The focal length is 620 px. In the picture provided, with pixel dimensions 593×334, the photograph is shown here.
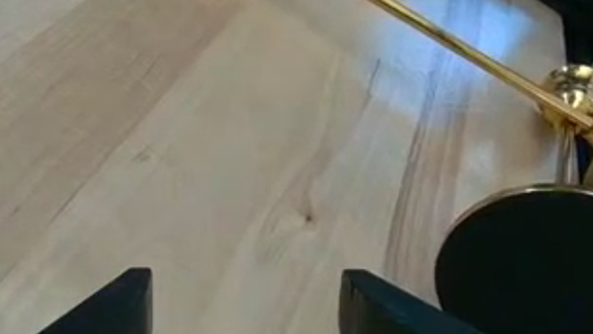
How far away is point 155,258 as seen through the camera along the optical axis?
170 mm

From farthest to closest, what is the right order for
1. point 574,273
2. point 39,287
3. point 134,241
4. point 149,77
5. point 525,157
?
point 525,157, point 149,77, point 574,273, point 134,241, point 39,287

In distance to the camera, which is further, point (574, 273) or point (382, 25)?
point (382, 25)

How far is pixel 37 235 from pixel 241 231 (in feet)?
0.212

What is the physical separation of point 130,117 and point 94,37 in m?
0.039

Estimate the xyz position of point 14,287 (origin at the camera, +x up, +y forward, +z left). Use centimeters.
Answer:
(-3.0, 14.1, 6.9)

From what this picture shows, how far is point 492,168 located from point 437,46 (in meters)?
0.089

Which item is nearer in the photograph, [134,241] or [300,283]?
[134,241]

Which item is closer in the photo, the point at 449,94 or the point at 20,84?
the point at 20,84

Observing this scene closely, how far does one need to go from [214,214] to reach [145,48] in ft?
0.248

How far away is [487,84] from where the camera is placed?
1.188 ft

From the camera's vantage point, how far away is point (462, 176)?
285mm

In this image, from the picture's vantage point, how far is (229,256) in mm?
185

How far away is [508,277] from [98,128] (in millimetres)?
133

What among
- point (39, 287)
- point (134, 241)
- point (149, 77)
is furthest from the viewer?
point (149, 77)

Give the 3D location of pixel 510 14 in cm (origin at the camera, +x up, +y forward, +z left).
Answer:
(10.4, 45.8, -14.3)

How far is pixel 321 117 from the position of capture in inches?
10.15

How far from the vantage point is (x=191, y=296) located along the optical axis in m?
0.169

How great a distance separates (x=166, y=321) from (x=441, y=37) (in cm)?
22.0

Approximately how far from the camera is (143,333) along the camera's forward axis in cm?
8.8

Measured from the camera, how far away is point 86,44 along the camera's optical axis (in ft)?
0.694

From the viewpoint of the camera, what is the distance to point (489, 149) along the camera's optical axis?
1.030ft

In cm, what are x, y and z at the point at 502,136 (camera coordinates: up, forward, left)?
(1.5, 33.1, -10.0)
